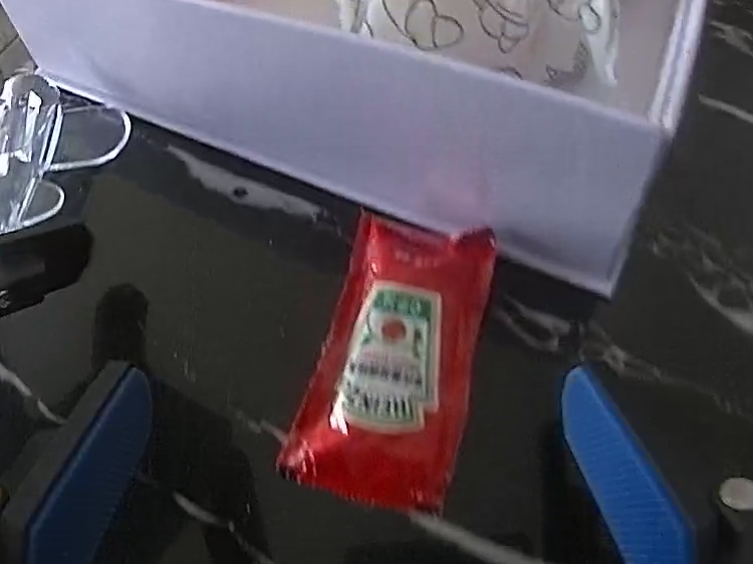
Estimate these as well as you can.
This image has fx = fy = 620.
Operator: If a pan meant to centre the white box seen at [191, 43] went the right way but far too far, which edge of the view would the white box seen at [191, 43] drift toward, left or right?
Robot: right
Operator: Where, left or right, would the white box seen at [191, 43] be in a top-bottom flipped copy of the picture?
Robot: left
